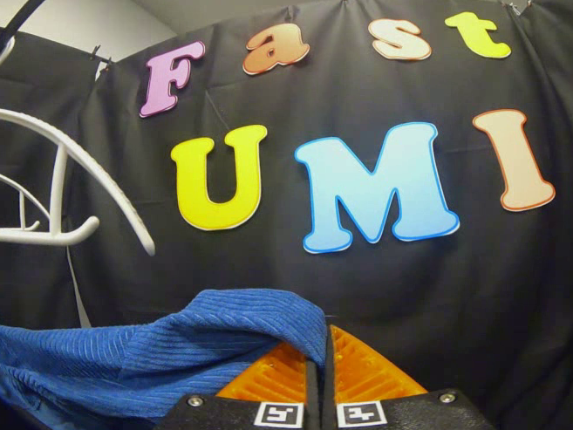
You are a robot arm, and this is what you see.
At what distance from the camera does the surface at (162, 123) appear? A rough figure will do. Answer in a sentence.

From the viewpoint of this photo, the surface at (162, 123) is 877 millimeters away.

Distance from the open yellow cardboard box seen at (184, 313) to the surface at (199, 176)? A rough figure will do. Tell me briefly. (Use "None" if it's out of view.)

None

Compare the blue garment seen at (144, 360) with the surface at (477, 29): which one is closer to the camera? Answer in a sentence. (Use "None" if it's out of view.)

Between the blue garment seen at (144, 360) and the surface at (477, 29), the lens is nearest to the blue garment seen at (144, 360).

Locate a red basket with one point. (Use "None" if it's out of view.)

None

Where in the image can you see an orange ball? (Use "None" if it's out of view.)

None

